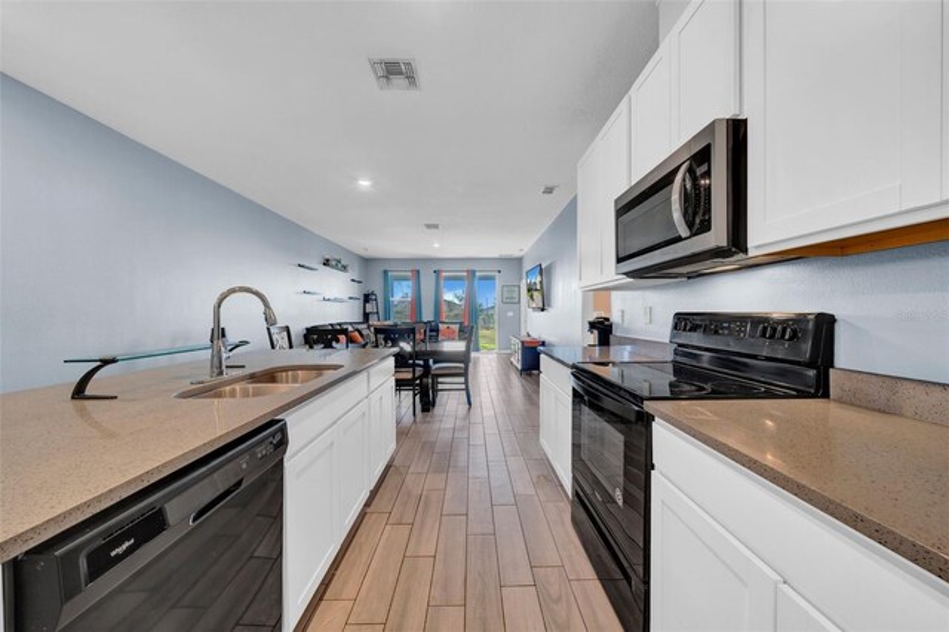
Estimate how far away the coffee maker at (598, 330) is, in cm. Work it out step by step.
Edges: (600, 316), (600, 346)
Actual span ≈ 24.2 cm
Span in the image = 346 − 316 = 30 px
Focal length ≈ 350 px
Distance = focal length × actual span / span in the image = 350 × 24.2 / 30 = 282.3 cm
